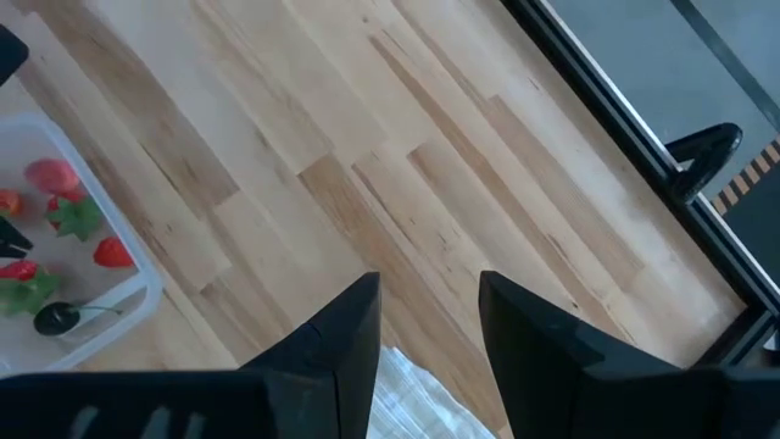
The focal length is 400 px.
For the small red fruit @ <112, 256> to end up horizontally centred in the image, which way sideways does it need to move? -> Right
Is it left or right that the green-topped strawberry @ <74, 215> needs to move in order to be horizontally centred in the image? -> Right
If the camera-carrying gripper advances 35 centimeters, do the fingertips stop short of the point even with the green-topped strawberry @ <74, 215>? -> No
